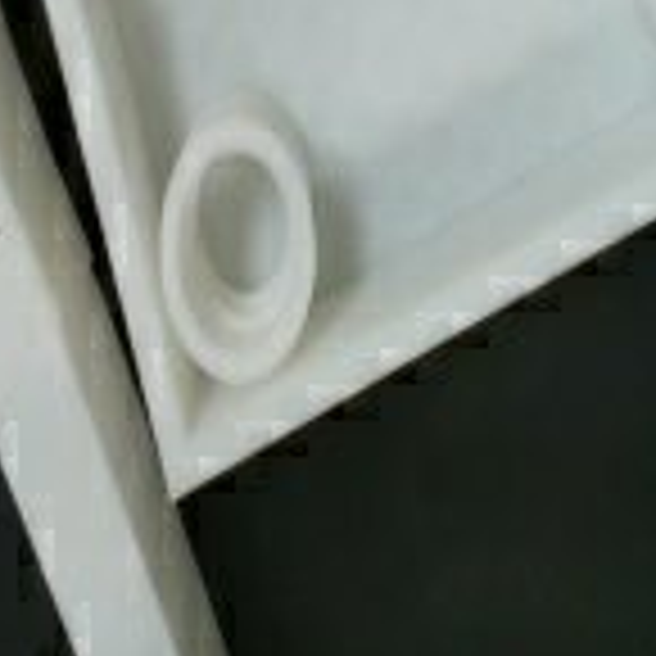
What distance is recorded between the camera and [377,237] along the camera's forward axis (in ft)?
0.581

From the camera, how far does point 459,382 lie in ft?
0.609

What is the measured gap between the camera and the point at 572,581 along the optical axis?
7.81 inches

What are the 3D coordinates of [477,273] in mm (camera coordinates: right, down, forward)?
(32, -7, 153)

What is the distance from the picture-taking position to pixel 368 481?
18.9 cm

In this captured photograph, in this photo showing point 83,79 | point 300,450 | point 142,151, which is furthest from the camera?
point 300,450

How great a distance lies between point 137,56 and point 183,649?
79 mm

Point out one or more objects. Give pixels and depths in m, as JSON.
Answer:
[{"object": "tabletop", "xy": [481, 115], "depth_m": 0.174}, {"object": "round socket", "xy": [242, 242], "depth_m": 0.173}, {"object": "long white bar", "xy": [29, 341], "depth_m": 0.151}]

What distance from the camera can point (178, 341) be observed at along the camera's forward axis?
159mm

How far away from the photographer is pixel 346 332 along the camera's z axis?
160mm

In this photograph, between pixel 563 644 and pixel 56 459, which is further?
pixel 563 644

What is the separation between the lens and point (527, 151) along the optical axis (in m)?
0.176

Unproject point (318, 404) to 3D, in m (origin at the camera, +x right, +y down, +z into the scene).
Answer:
(-0.002, 0.009, 0.155)

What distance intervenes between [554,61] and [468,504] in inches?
2.66

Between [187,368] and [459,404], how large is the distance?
71mm

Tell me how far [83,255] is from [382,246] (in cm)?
7.3

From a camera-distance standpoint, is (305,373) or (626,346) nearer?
(305,373)

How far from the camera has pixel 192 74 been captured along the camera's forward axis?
0.168 meters
